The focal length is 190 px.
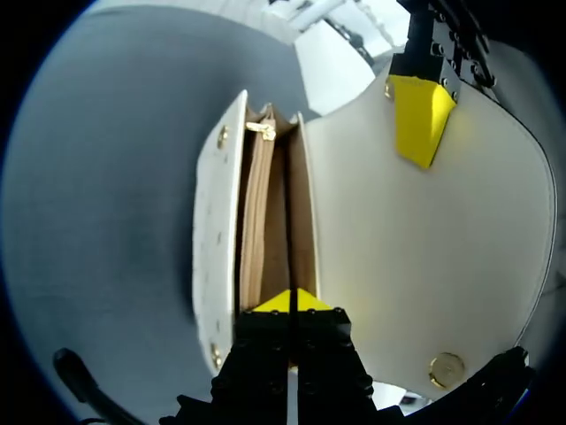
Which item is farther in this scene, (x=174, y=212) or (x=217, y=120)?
(x=217, y=120)

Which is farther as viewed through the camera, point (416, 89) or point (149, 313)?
point (149, 313)

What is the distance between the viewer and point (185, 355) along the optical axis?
0.519 feet

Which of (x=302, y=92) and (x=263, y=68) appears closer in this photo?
(x=263, y=68)

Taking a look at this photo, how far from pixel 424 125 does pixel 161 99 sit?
0.299 m

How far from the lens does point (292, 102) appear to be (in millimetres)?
366

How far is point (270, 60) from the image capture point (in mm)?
341

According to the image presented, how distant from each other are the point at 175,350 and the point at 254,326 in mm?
188

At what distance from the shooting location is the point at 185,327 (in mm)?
170

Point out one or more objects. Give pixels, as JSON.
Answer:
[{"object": "gold snap", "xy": [447, 367]}]

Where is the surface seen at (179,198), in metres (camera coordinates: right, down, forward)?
(-0.135, -0.026, 0.194)

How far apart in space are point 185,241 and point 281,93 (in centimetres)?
35.7

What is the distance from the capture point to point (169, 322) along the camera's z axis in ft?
0.520

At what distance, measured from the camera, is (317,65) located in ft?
1.254

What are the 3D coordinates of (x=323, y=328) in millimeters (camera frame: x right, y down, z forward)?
(12, 42, 65)

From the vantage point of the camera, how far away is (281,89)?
0.349m

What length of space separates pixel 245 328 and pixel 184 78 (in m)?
0.339

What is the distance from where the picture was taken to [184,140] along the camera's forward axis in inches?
7.97
